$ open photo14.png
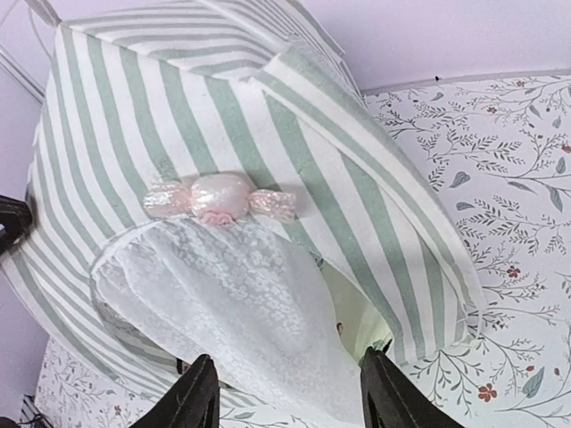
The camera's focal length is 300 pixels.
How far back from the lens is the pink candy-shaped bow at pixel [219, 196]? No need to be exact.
Approximately 4 inches.
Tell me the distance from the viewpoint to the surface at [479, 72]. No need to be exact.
17 inches or so.
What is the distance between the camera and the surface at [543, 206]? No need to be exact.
I'd estimate 11 inches.
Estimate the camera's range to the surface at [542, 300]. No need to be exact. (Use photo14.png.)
Maybe 9 inches.
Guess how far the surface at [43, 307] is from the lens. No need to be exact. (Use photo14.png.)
I'd say 7 inches.
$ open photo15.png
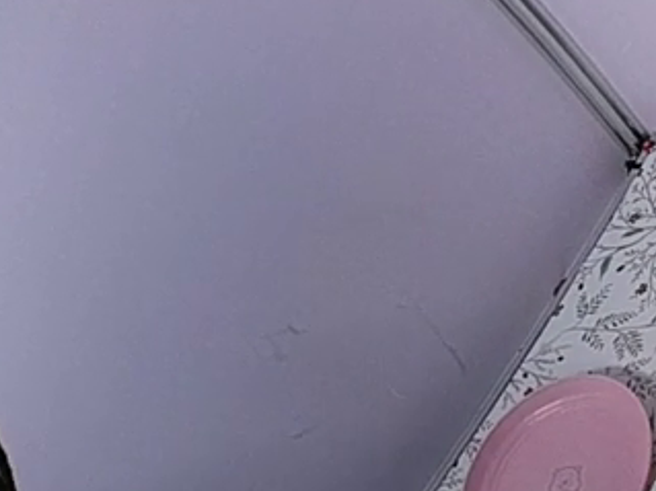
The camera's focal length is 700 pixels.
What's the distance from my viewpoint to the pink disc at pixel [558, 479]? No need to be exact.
The depth is 22 inches.
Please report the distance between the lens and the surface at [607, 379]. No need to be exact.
Approximately 22 inches.
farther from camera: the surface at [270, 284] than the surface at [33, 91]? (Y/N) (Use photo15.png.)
Y
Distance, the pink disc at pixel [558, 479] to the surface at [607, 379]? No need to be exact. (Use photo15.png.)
4 inches or so.
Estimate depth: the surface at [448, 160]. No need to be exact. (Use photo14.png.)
About 14 inches from the camera.
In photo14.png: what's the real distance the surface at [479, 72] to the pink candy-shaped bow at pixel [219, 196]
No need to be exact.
Roughly 21 inches in a straight line.
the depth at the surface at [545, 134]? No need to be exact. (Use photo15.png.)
It's about 31 inches away.
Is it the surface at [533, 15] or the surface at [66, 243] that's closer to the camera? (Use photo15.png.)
Looks like the surface at [66, 243].
